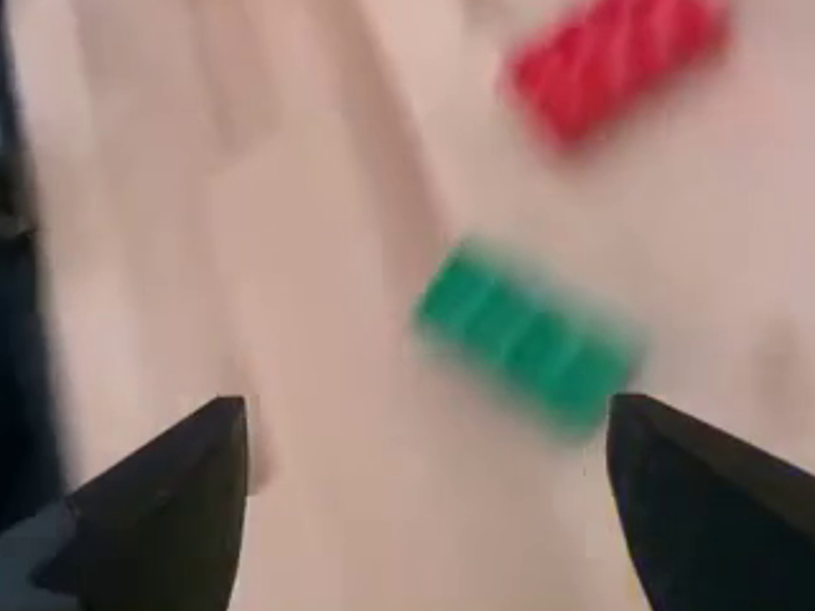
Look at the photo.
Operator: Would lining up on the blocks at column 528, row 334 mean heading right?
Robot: yes
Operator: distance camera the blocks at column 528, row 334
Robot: 9.6 inches
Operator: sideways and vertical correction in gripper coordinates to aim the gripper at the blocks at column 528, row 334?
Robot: right 1.7 inches and down 1.7 inches
